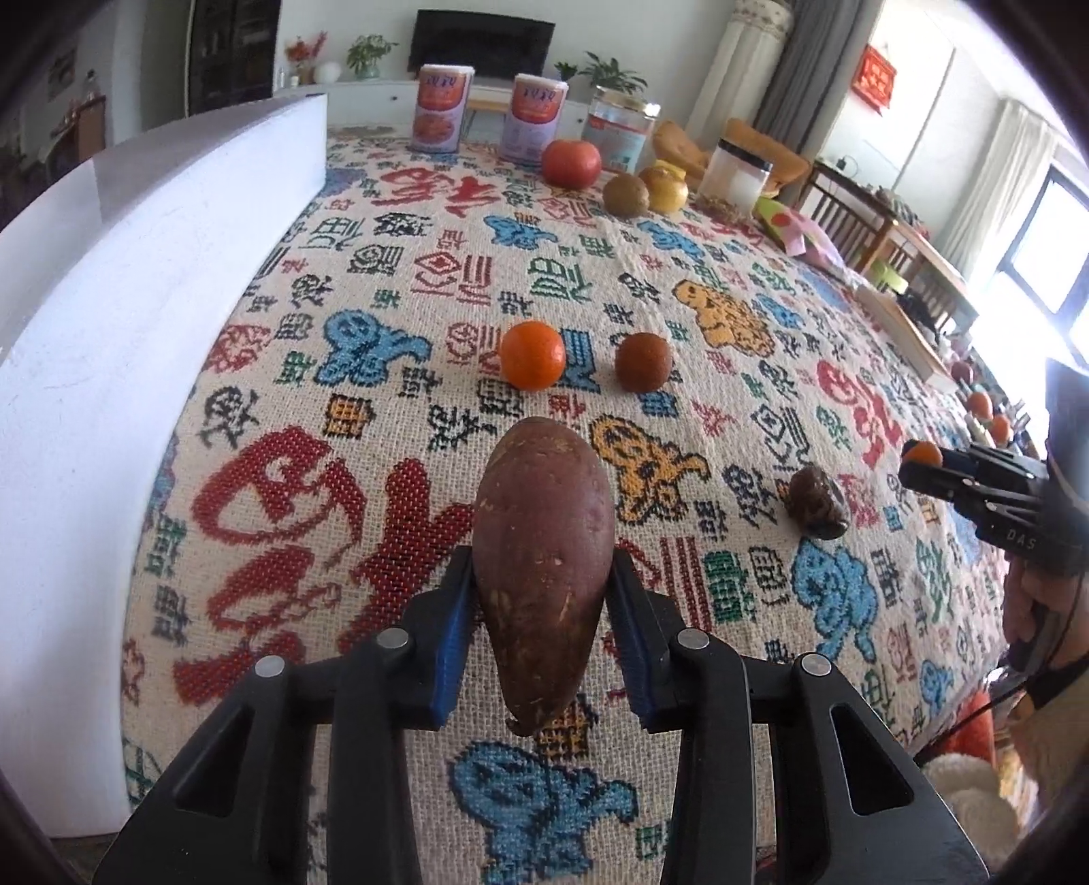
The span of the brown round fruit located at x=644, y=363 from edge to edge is 3.0cm.
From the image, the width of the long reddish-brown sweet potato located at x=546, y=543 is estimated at 3.3cm.
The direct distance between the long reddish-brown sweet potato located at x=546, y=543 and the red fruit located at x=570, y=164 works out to 43.3cm.
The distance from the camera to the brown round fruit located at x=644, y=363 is 20.2cm.
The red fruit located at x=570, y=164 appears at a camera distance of 37.5cm.
